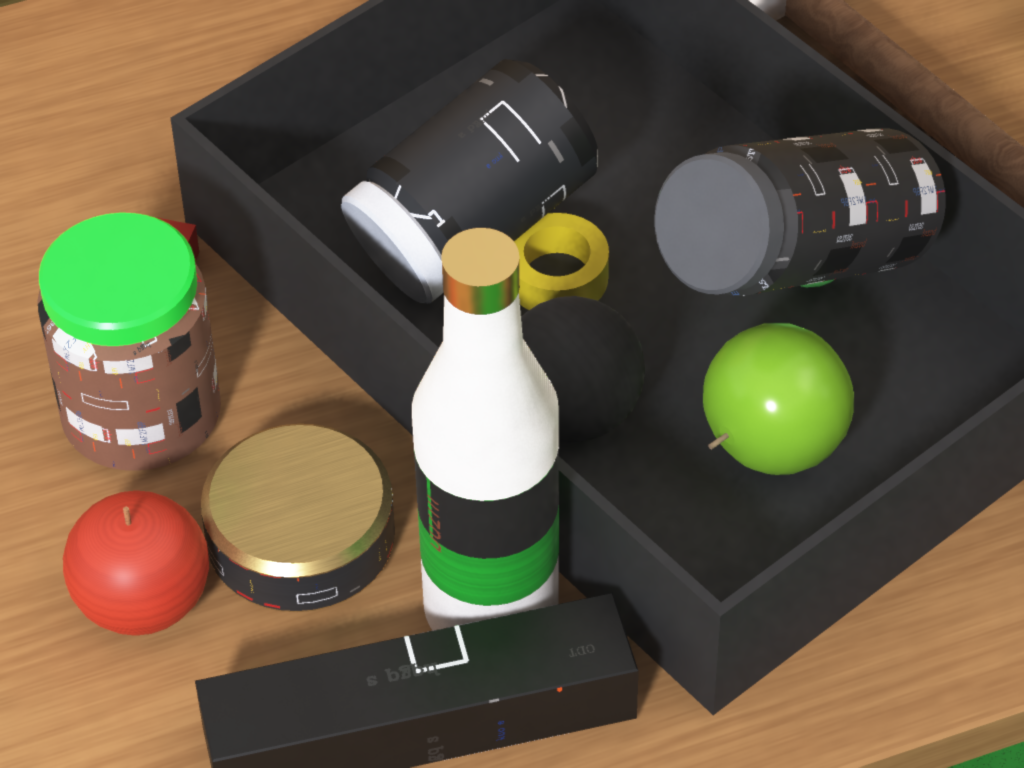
Query: Quick one: depth of the jar @ (128,341)? In feet, please. Answer in JSON.
Result: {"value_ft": 4.3}
Query: how far away is the bottle @ (485,447) from the camera in this shot
In feet, please. Answer in JSON.
Result: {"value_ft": 4.0}
Query: Less than 7 ft from the camera: is that where pixel (502,198) is? Answer in JSON.
Result: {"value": true}
Query: What's the camera depth reading for pixel (27,411)? In feet, please. Answer in JSON.
Result: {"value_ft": 4.6}
Query: I want to know how far pixel (438,627) is from the camera. In feet, please. Answer in JSON.
Result: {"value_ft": 4.3}
Query: Say the depth of pixel (528,386). In feet, please. Answer in JSON.
Result: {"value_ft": 4.0}
Query: So how far away from us is pixel (879,455) in this picture? In feet, please. Answer in JSON.
Result: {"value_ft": 4.5}
Query: What is the distance between the camera and pixel (738,477)? In feet, please. Answer in JSON.
Result: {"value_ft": 4.5}
